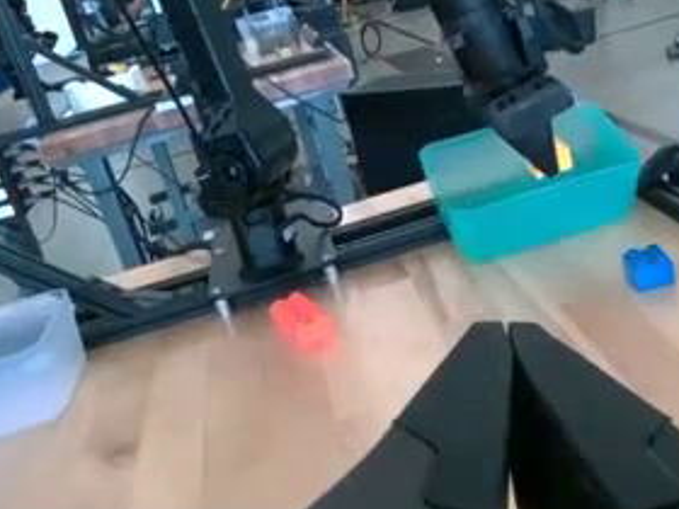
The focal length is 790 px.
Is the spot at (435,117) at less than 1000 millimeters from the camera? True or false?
False.
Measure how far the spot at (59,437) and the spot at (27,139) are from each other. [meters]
1.75 meters.
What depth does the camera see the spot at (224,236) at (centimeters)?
90 centimeters.
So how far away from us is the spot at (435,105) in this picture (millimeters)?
2641 millimeters.
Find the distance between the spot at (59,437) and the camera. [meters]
0.65 meters.
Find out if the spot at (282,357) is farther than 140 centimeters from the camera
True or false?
False.
